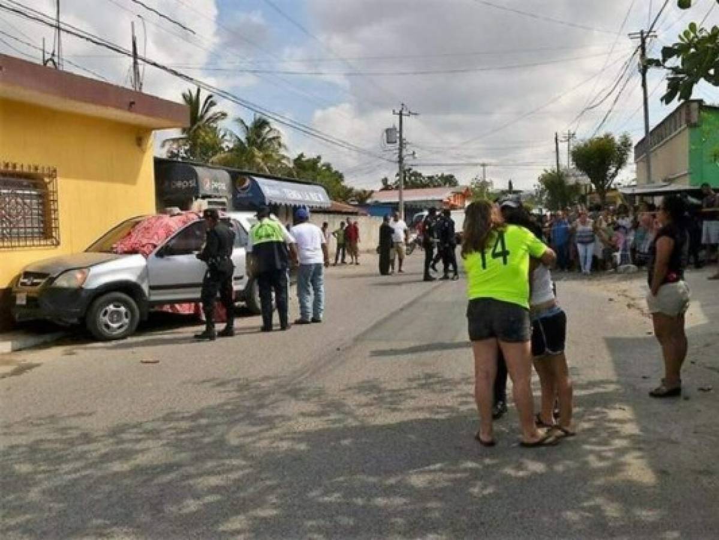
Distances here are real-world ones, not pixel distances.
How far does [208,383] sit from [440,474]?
3.32 m

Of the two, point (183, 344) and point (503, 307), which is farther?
point (183, 344)

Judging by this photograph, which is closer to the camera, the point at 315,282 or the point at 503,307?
the point at 503,307

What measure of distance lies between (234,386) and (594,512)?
393 cm

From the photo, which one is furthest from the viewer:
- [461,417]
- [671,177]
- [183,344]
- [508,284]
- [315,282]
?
[671,177]

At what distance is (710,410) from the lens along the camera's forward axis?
5.81m

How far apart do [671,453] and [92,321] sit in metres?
7.46

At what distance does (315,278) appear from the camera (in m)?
11.4

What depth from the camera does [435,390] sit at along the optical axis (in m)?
6.64

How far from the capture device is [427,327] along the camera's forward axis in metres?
10.3

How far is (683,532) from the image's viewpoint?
11.9 feet

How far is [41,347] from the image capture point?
10008 millimetres

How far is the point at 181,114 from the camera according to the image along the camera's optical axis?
13.8m

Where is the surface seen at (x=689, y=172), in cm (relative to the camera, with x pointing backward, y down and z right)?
(-3094, -398, 1346)

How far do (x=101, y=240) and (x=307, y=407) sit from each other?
6.46m

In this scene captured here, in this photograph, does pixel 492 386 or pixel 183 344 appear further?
pixel 183 344

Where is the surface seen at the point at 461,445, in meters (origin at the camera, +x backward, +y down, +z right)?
(-5.04, 1.17, 0.68)

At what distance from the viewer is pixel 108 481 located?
452 centimetres

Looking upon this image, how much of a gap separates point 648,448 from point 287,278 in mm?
6484

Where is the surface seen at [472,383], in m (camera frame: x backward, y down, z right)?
(-6.88, 1.02, 1.03)

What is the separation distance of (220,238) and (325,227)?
16.4 meters

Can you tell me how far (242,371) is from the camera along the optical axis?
770 cm

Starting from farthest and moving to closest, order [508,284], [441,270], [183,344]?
[441,270] > [183,344] > [508,284]
